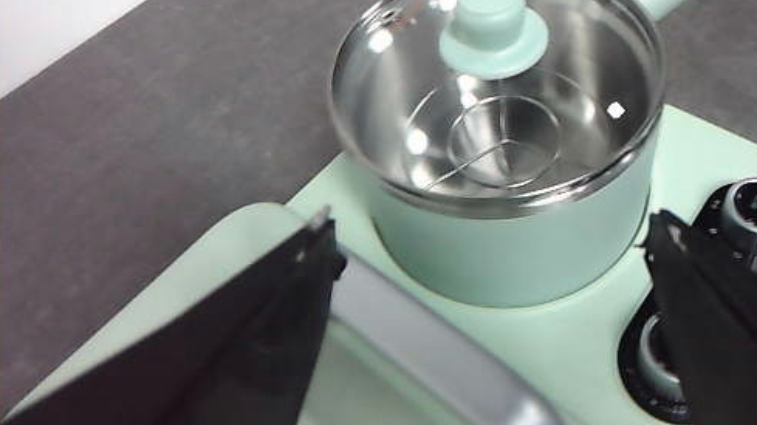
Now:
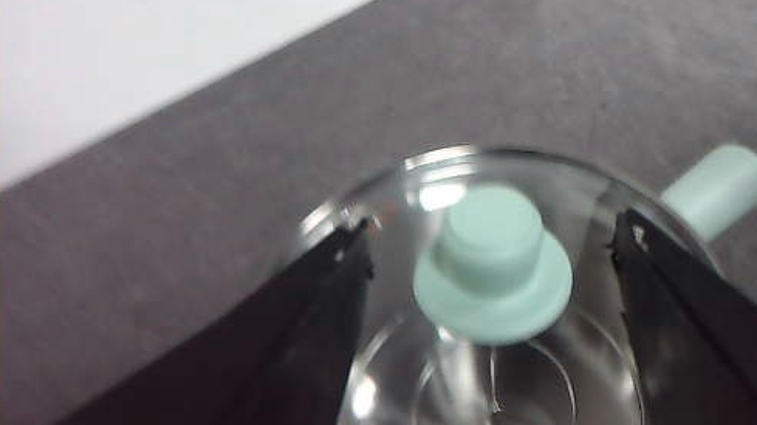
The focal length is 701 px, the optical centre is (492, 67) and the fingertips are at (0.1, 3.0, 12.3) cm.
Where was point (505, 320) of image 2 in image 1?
[502, 63]
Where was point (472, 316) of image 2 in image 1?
[479, 63]
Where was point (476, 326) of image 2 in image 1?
[481, 69]
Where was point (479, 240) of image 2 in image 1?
[479, 8]
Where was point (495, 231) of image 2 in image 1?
[490, 1]
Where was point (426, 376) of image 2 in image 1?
[454, 125]
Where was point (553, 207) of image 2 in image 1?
out of view
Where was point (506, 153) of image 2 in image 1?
out of view
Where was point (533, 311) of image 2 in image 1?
[522, 56]
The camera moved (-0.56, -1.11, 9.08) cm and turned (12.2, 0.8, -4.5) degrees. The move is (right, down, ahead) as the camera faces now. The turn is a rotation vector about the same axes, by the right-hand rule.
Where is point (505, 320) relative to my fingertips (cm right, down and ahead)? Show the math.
Same point in image 1: (502, 63)
Lens distortion: small
Without the rotation = (502, 63) rotated by (-12.2, -0.8, 4.5) degrees = (487, 215)
Shift in y = 215 − 320 = -105 px
Pixels from centre = 215 − 67 = 148 px
Depth = (focal length × move down − pixels from centre × move ahead) / shift = (701 × (-1.11) − 148 × 9.08) / (-105) = (-778.11 − 1343.84) / (-105) = -2121.95 / (-105) = 20.2 cm
Right of the camera = (x − centre x) × depth / focal length = (505 − 492) × 20.2 / 701 = 0.4 cm
Down from the camera = (y − centre y) × depth / focal length = (320 − 67) × 20.2 / 701 = 7.3 cm
Offset = (right, down, depth) − fingertips = (0.4, 7.3, 20.2) − (0.1, 3.0, 12.3) = (0.3, 4.3, 7.9) cm
Would the fingertips close on that exact spot? no
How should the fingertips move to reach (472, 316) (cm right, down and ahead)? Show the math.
Same point in image 1: (479, 63)
Lens distortion: small
Without the rotation = (479, 63) rotated by (-12.2, -0.8, 4.5) degrees = (463, 213)
Shift in y = 213 − 316 = -103 px
Pixels from centre = 213 − 67 = 146 px
Depth = (focal length × move down − pixels from centre × move ahead) / shift = (701 × (-1.11) − 146 × 9.08) / (-103) = (-778.11 − 1325.68) / (-103) = -2103.79 / (-103) = 20.4 cm
Right of the camera = (x − centre x) × depth / focal length = (472 − 492) × 20.4 / 701 = -0.6 cm
Down from the camera = (y − centre y) × depth / focal length = (316 − 67) × 20.4 / 701 = 7.2 cm
Offset = (right, down, depth) − fingertips = (-0.6, 7.2, 20.4) − (0.1, 3.0, 12.3) = (-0.7, 4.2, 8.1) cm
Would the fingertips close on that exact spot? no
